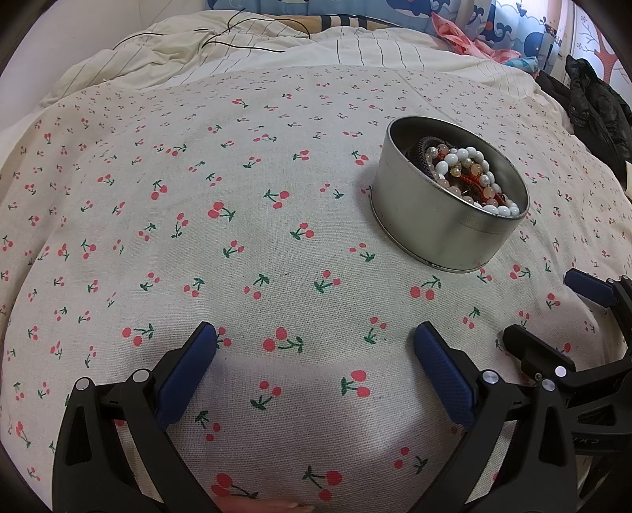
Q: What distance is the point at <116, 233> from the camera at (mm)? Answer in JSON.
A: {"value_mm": 133}
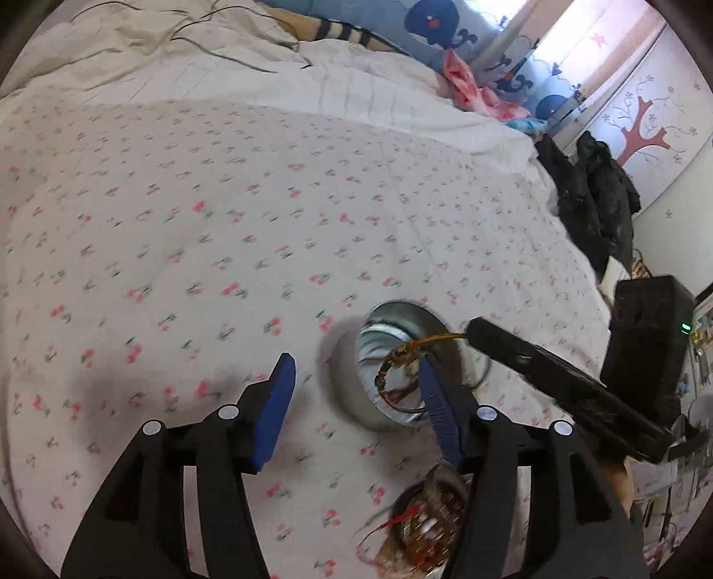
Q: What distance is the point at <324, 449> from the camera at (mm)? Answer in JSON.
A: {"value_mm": 172}
